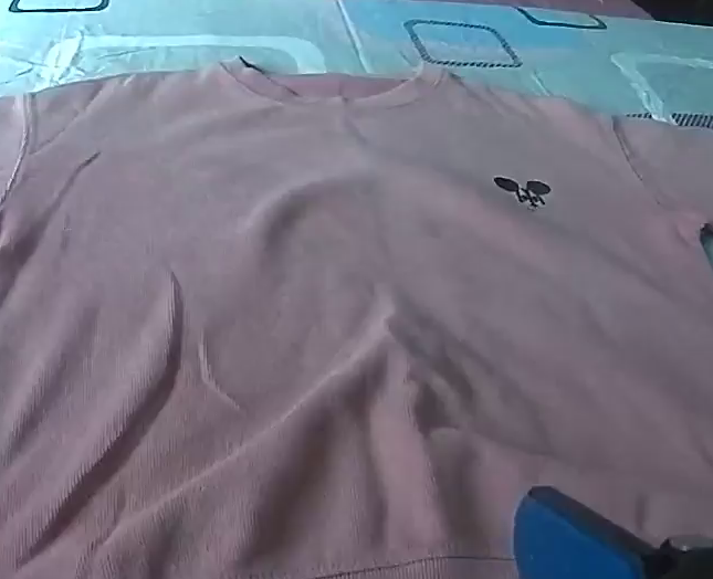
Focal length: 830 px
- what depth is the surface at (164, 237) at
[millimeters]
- Close to 484 mm.
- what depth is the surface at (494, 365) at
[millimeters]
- Close to 435 mm.
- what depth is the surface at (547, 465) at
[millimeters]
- Close to 378 mm.
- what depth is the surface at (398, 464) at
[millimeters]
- Close to 369 mm.
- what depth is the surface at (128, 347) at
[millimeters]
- Close to 410 mm.
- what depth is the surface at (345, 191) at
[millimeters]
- Close to 531 mm.
